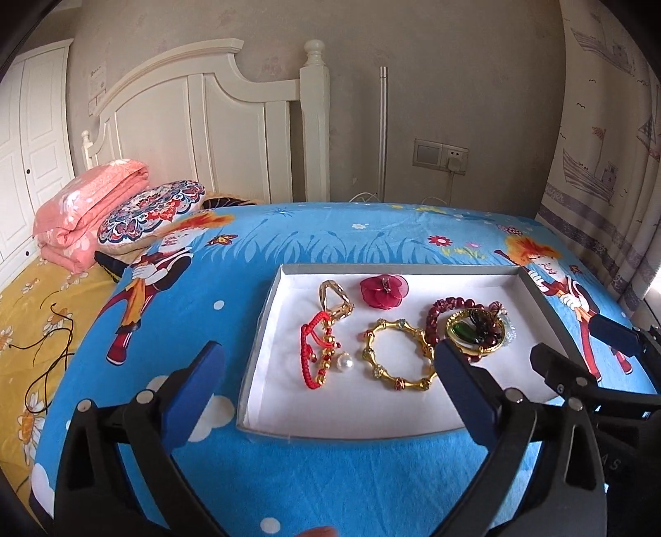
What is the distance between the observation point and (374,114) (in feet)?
2.113

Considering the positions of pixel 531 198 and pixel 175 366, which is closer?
pixel 175 366

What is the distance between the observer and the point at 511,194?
0.659 m

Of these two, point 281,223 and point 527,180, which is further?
point 527,180

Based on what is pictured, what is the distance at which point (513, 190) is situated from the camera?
0.650 metres

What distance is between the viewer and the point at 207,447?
0.133 m

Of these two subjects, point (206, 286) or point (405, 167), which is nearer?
point (206, 286)

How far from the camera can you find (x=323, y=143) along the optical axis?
681 mm

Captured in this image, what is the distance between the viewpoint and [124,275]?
0.291 m

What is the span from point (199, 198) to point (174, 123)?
0.439 m

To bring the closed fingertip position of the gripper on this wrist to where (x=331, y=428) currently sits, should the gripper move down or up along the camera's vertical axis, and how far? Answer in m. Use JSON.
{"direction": "down", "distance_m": 0.073}

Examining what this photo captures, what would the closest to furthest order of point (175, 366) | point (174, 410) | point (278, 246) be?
point (174, 410) → point (175, 366) → point (278, 246)

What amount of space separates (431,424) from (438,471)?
0.122 ft

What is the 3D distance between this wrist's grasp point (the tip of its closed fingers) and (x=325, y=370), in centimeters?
7.4

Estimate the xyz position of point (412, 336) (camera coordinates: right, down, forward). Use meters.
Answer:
(0.074, 0.058, 0.214)

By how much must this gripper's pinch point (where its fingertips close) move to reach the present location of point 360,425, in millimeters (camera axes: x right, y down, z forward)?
(22, 71, 22)

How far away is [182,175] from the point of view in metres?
0.849

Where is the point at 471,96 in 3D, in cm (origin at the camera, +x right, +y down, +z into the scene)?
(41.6, -51.7, 52.9)

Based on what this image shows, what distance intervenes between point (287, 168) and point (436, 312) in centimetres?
69.2

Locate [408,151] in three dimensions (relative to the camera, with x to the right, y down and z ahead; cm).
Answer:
(23.9, -36.4, 68.7)

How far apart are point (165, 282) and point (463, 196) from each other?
0.819 m

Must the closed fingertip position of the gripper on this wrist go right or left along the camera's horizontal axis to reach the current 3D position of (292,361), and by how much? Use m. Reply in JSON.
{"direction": "left", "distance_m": 0.030}

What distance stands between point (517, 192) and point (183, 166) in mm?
1224

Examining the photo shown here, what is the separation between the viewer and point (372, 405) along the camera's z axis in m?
0.165

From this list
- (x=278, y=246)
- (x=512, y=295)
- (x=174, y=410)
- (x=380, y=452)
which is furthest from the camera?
(x=278, y=246)

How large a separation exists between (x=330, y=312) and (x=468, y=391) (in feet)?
0.524

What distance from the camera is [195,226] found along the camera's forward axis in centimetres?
38.9
